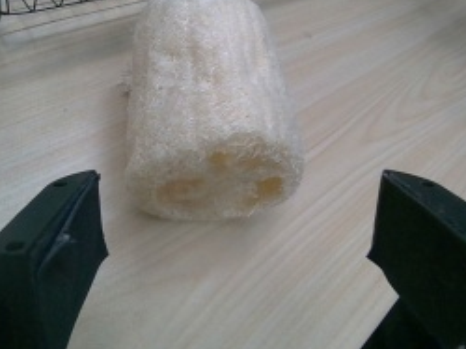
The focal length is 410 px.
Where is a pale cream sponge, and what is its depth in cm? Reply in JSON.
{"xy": [215, 168], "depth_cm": 13.4}
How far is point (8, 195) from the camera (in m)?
0.153
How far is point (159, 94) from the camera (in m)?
0.138
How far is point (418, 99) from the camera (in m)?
0.290
